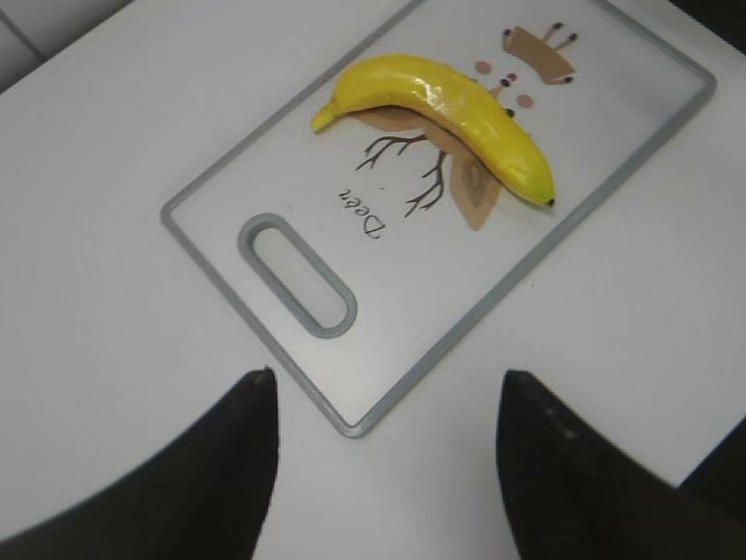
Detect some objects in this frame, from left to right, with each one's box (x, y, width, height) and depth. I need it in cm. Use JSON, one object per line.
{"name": "white cutting board", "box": [163, 0, 552, 436], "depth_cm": 39.6}
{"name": "yellow banana", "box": [311, 54, 244, 151], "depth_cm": 40.3}

